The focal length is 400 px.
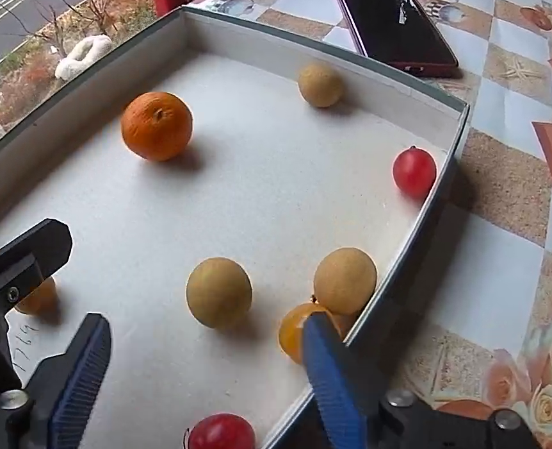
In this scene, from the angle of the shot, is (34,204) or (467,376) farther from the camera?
(34,204)

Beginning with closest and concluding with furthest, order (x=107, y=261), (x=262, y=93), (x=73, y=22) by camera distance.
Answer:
(x=107, y=261) < (x=262, y=93) < (x=73, y=22)

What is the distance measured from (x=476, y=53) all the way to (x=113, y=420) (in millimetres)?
344

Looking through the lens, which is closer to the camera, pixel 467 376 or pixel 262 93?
pixel 467 376

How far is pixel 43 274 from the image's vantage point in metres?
0.123

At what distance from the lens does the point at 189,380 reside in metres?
0.146

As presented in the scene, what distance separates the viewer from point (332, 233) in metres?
0.182

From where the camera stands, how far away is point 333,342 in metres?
0.105

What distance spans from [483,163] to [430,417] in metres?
0.178

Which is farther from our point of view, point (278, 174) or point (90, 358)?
point (278, 174)

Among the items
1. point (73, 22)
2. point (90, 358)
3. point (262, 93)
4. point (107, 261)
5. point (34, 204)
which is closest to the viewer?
point (90, 358)

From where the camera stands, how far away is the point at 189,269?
0.568 ft

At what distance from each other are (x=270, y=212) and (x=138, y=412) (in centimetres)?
10.8

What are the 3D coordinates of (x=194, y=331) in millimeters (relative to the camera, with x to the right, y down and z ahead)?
(-33, 45, 158)

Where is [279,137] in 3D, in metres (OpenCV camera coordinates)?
(0.003, -0.048, 0.217)

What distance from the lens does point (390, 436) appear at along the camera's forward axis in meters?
0.072

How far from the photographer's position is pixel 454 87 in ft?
0.807

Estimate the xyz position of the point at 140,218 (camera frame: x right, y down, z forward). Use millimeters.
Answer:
(-67, -3, 189)

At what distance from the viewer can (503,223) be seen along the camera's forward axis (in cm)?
18.5

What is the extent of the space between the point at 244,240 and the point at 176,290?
39 millimetres

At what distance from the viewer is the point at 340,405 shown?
0.278 feet

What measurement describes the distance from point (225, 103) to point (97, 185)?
92 millimetres

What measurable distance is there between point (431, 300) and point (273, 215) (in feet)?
0.279
